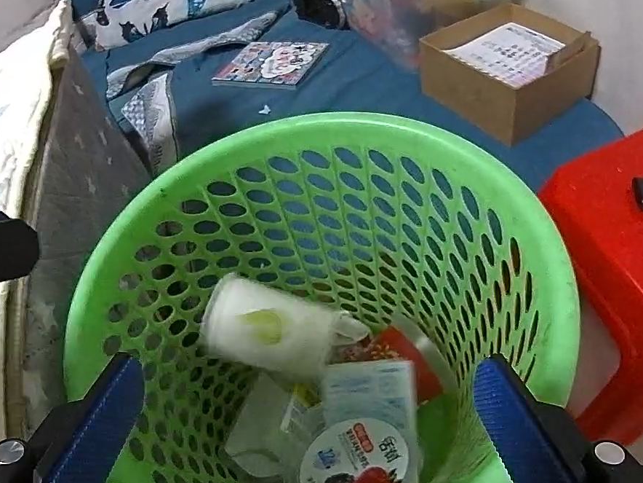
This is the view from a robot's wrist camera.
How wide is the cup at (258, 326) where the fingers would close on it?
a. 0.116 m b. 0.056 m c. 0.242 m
b
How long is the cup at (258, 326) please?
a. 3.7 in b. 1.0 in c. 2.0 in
a
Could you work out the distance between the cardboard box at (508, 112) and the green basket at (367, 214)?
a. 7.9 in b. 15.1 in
b
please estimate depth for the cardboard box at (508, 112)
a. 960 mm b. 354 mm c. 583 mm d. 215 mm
c
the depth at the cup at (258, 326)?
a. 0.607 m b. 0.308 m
b
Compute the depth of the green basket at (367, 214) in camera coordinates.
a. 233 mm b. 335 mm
b
